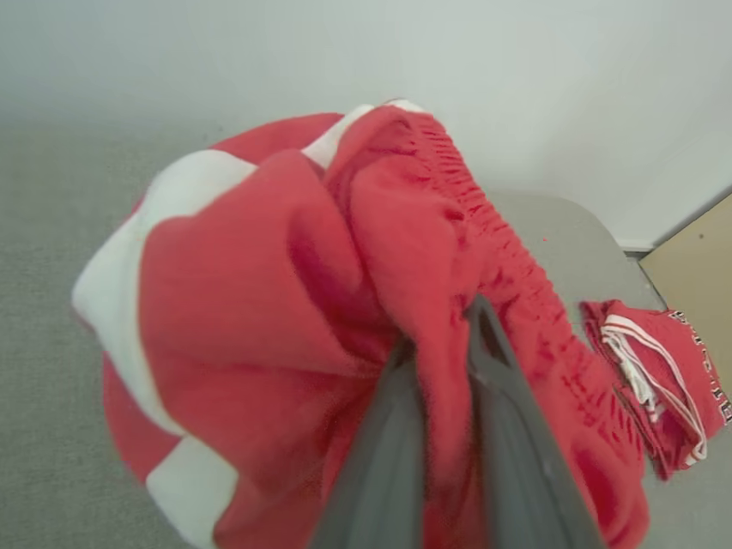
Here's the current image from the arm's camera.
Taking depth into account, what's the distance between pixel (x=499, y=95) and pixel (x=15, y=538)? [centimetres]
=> 64.7 cm
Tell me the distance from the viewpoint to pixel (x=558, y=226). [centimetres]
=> 60.4 cm
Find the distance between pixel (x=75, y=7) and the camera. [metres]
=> 0.390 m
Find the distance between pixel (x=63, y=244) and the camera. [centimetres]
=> 28.7 cm
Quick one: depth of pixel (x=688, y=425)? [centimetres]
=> 36.1 cm
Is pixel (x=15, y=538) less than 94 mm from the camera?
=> nope
